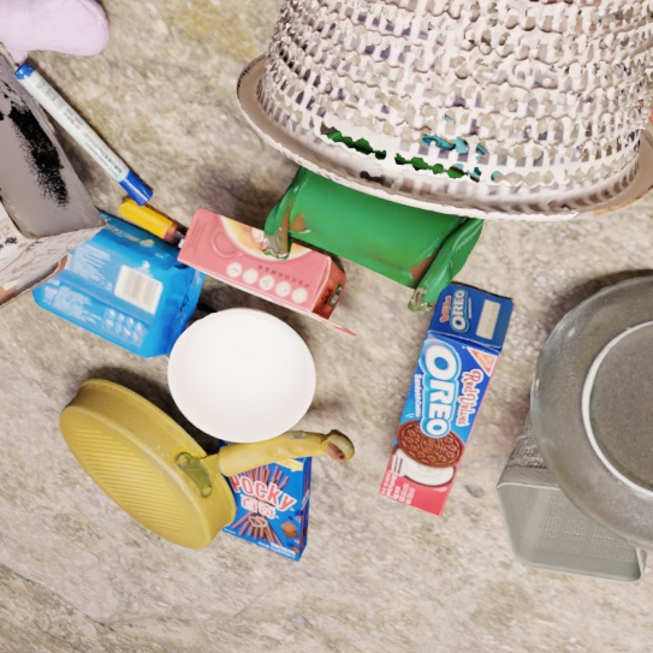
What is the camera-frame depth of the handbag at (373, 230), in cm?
73.5
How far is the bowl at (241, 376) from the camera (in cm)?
90.9
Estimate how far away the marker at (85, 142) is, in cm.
87.0
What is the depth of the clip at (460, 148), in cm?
72.9
